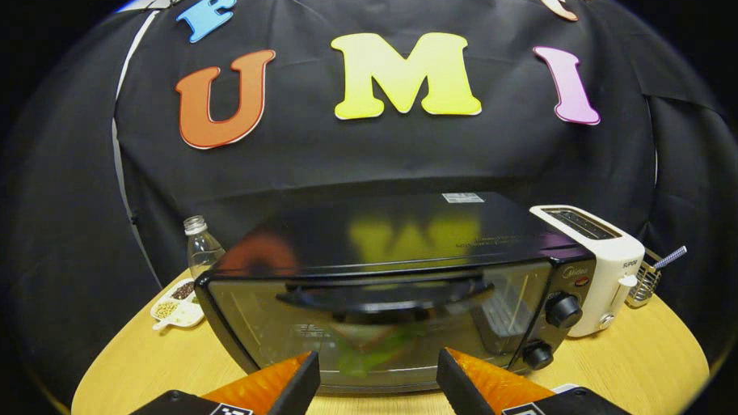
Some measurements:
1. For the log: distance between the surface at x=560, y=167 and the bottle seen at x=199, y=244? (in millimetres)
around 791 mm
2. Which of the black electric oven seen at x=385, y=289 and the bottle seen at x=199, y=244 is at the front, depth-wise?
the black electric oven
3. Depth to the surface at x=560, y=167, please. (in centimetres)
around 54.4 cm
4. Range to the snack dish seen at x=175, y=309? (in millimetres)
around 351 mm
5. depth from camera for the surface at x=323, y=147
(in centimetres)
around 56.4 cm
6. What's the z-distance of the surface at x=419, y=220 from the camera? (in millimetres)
around 245 mm
